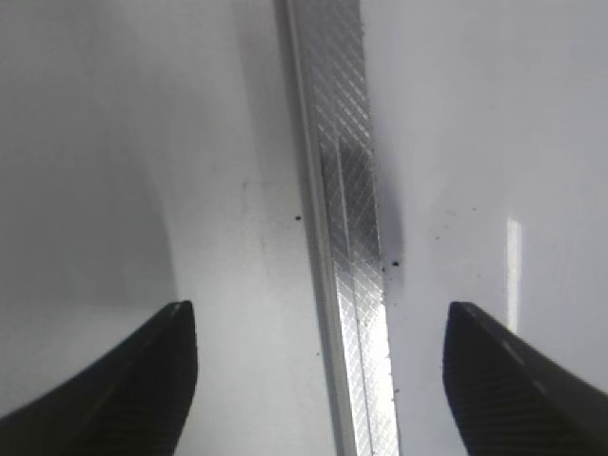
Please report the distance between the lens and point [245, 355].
Approx. 14.2 cm.
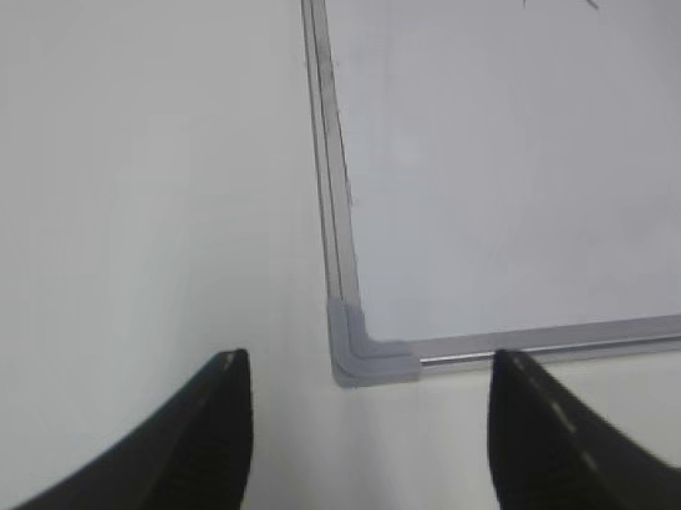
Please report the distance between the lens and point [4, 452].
Approx. 32.8 cm.
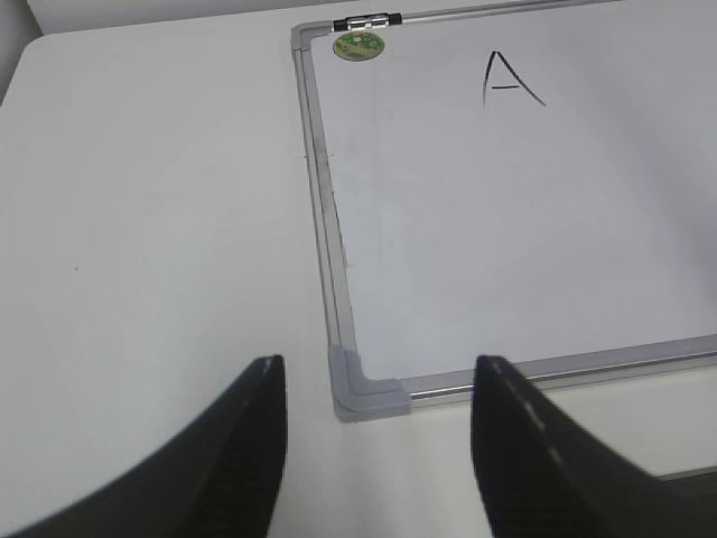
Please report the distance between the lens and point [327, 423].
Approx. 34.3 cm.
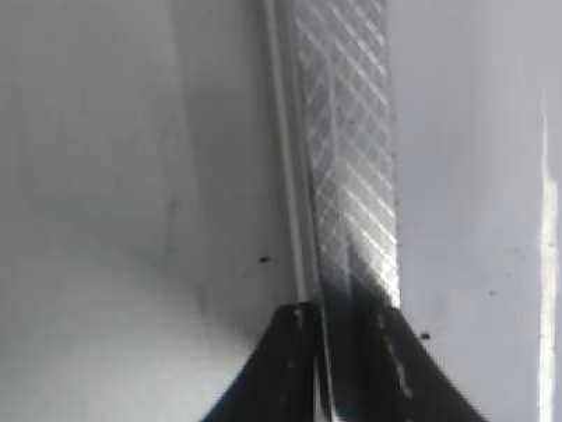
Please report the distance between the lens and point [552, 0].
Approx. 11.0 cm.
